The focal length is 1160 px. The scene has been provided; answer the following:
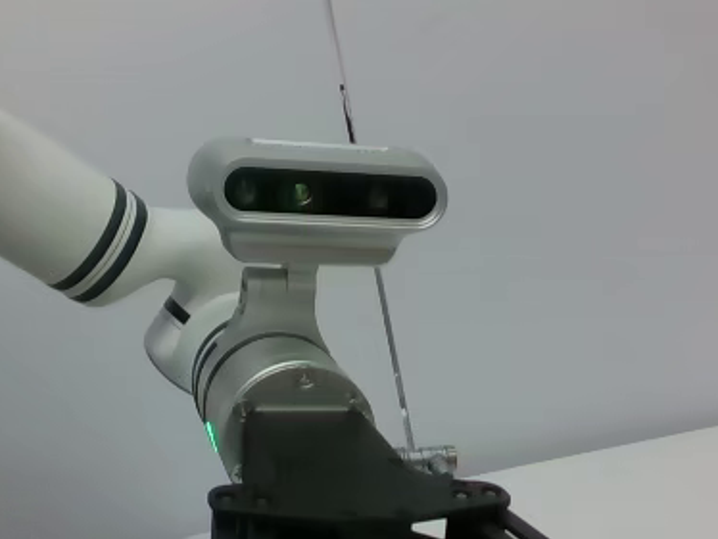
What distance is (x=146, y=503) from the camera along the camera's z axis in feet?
2.809

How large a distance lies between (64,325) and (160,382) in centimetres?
8.1

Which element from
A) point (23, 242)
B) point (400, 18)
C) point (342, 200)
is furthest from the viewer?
point (400, 18)

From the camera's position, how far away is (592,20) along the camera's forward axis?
854 millimetres

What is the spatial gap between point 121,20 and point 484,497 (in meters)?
0.539

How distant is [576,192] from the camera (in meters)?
0.867

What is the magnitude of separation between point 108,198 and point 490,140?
14.58 inches

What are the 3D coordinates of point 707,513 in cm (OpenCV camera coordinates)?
(21.4, 15.0, 72.2)

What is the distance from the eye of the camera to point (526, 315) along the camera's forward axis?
87.4 cm

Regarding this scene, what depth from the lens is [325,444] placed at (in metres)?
0.420

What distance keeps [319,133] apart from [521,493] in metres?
0.295

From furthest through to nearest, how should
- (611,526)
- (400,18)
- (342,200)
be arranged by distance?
(400,18) → (611,526) → (342,200)

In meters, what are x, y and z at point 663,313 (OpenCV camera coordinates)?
(0.228, 0.034, 0.884)

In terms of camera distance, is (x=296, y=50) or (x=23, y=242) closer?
(x=23, y=242)

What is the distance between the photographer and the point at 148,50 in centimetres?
82.2

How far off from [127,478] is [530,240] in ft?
1.140

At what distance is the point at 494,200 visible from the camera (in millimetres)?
861

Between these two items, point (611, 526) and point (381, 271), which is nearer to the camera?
point (611, 526)

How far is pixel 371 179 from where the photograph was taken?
464 millimetres

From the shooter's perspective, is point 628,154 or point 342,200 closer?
point 342,200

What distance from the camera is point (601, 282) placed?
0.877m

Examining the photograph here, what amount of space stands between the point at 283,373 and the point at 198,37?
41.9cm

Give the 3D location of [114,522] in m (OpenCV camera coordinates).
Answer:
(-0.183, 0.190, 0.855)
